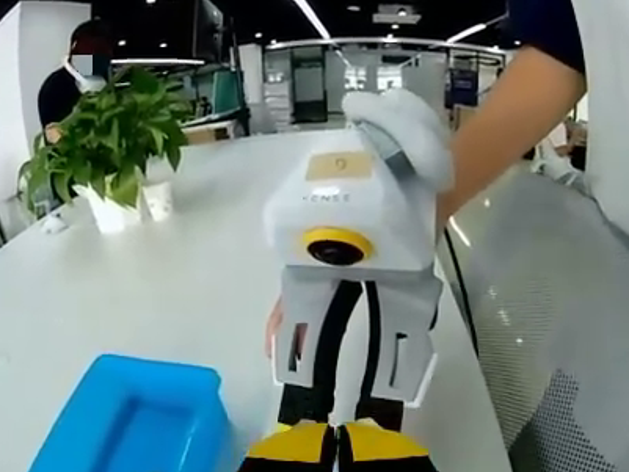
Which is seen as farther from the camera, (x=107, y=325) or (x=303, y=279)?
(x=107, y=325)

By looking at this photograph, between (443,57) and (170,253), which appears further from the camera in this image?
(443,57)

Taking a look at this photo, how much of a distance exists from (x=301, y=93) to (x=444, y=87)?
102.03 inches

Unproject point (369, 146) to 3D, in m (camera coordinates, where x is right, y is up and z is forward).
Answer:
(0.022, 0.037, 0.131)

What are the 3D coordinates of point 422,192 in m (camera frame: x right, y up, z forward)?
(0.046, 0.020, 0.136)

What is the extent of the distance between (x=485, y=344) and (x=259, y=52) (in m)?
6.30

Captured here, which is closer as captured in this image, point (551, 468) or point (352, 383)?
point (551, 468)

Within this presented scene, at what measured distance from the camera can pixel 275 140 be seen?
1.52 metres

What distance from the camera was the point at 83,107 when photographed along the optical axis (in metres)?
0.54

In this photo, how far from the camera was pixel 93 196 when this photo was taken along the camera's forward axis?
0.59m

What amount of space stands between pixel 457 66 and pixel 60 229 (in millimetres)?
6278

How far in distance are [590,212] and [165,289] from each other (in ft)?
1.61

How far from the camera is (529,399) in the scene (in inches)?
8.12

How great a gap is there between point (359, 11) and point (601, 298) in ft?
19.66

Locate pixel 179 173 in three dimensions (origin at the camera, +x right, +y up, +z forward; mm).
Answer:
(-463, 224, 1064)

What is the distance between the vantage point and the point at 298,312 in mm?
174

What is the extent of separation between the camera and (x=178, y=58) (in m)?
4.71

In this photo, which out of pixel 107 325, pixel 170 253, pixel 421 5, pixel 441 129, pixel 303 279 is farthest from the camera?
pixel 421 5

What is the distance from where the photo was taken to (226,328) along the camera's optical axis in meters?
0.33

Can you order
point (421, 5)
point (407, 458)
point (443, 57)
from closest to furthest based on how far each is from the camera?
point (407, 458)
point (421, 5)
point (443, 57)

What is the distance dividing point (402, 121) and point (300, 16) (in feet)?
19.45

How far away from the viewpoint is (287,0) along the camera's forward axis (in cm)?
416.8

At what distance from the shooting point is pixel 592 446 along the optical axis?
130mm
